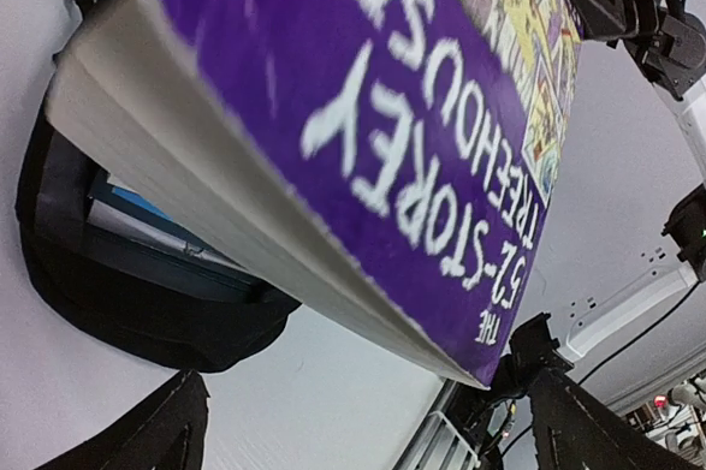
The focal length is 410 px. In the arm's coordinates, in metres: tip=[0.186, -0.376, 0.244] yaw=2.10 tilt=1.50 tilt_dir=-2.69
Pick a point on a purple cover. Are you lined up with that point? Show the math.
Purple cover: at (421, 122)
Spot straight below the gripper: (376, 393)
Offset right in the picture ≈ -0.045 m, after correcting for the viewing angle (in raw pixels, the point is right of the landing spot)
Offset up in the picture ≈ 0.004 m
Picture right, in the arm's axes = (cos(yaw), sin(yaw)) = (cos(2.10), sin(2.10)) = (-0.505, 0.863)
Picture up, in the arm's axes = (-sin(yaw), cos(yaw)) = (-0.863, -0.505)
Move = offset right × picture right + offset up × picture up = -0.045 × (-0.505, 0.863) + 0.004 × (-0.863, -0.505) = (0.019, -0.041) m
Goal = tip + move = (0.186, -0.376) + (0.019, -0.041) = (0.205, -0.417) m
Length of the move = √(0.019² + (-0.041)²) = 0.045 m
Lined up (within 0.02 m)? 0.045 ≥ 0.02, so no
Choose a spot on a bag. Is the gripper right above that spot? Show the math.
Bag: at (110, 290)
Spot straight below the gripper: (376, 393)
Offset right in the picture ≈ -0.064 m
Offset up in the picture ≈ 0.095 m
Picture right, in the arm's axes = (cos(yaw), sin(yaw)) = (cos(2.10), sin(2.10)) = (-0.505, 0.863)
Picture up, in the arm's axes = (-sin(yaw), cos(yaw)) = (-0.863, -0.505)
Move = offset right × picture right + offset up × picture up = -0.064 × (-0.505, 0.863) + 0.095 × (-0.863, -0.505) = (-0.050, -0.103) m
Goal = tip + move = (0.186, -0.376) + (-0.050, -0.103) = (0.136, -0.479) m
Length of the move = √((-0.050)² + (-0.103)²) = 0.114 m
Lined up (within 0.02 m)? 0.114 ≥ 0.02, so no
